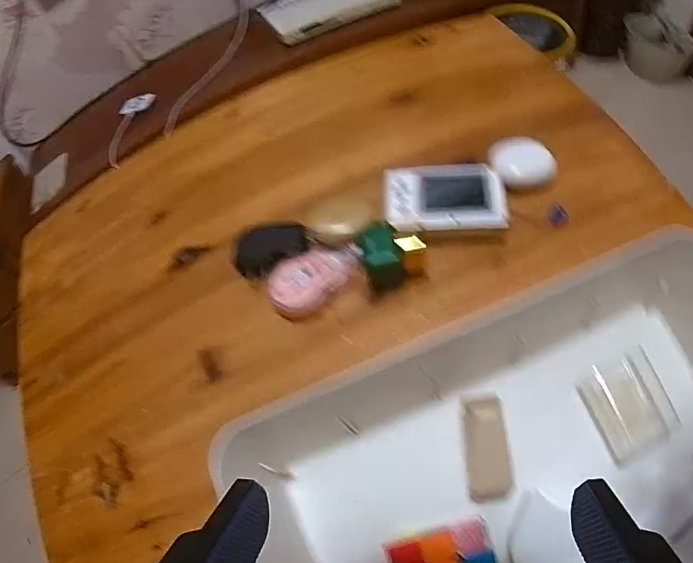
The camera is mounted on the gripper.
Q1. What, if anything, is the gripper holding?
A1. Nothing

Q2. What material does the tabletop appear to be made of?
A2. The tabletop appears to be made of wood.

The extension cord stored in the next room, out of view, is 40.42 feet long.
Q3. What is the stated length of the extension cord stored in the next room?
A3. The extension cord is stated to be 40.42 feet long.

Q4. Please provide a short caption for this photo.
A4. Small objects beside a white bin on a table

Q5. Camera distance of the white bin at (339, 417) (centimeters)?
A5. 25.0cm

